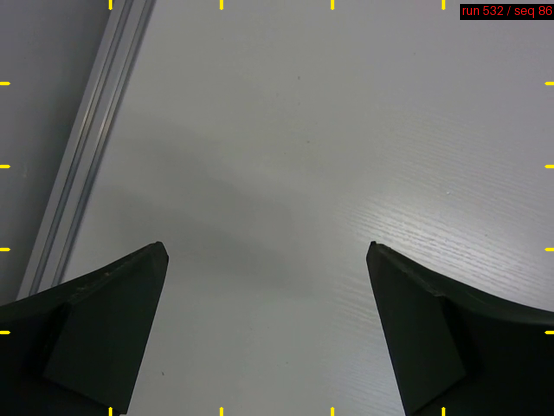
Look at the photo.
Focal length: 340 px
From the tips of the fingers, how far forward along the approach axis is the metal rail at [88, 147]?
15.3 centimeters
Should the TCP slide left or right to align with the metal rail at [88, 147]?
left
